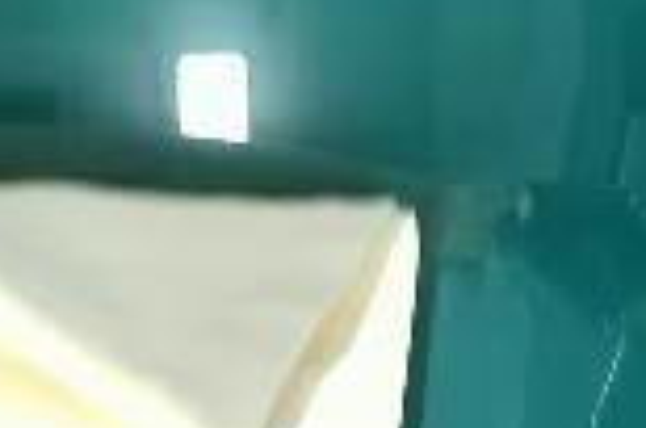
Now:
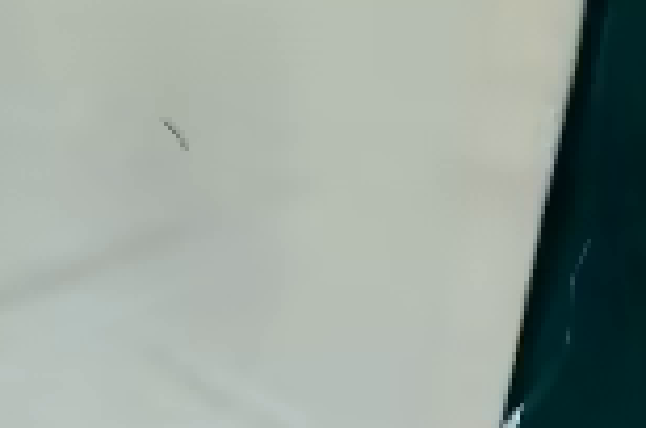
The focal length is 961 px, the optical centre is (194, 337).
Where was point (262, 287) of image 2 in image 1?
out of view
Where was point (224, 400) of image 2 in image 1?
out of view
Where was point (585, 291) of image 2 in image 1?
out of view
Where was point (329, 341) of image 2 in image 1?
out of view
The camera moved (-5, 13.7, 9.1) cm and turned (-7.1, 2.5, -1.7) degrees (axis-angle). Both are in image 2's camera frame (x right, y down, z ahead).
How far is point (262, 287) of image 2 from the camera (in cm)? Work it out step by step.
Match in image 1: out of view, so can't triangulate
Depth by eye ≈ 28.5 cm
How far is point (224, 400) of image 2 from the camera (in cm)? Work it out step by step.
Match in image 1: out of view, so can't triangulate
Depth by eye ≈ 30.4 cm
